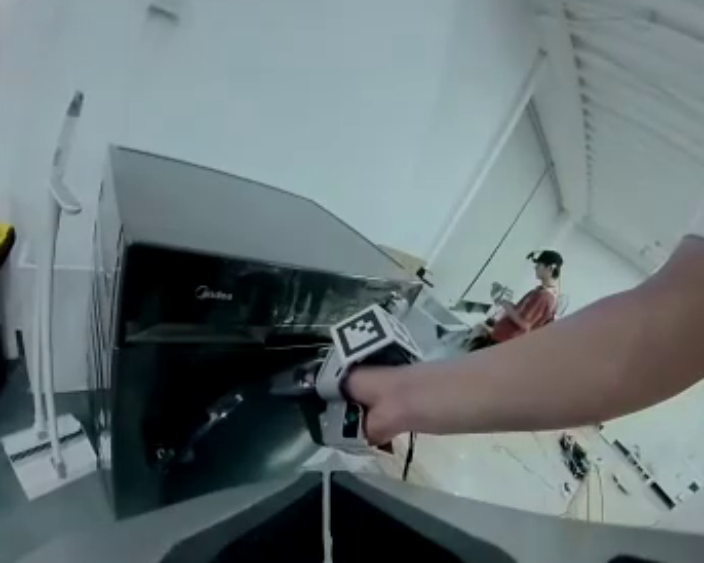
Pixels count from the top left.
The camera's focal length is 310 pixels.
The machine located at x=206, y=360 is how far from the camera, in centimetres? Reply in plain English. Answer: Its depth is about 38.7 centimetres.
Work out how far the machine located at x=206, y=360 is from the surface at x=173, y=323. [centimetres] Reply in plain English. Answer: approx 8.6 centimetres
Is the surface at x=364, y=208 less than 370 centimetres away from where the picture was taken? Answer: yes
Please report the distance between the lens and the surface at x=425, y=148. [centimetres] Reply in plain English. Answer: The depth is 161.9 centimetres.
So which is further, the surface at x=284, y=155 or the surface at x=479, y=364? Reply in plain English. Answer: The more distant is the surface at x=284, y=155.
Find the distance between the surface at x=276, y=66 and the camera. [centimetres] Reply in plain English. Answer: I'd estimate 90.8 centimetres.
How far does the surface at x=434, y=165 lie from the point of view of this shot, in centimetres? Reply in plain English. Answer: Close to 174.1 centimetres.
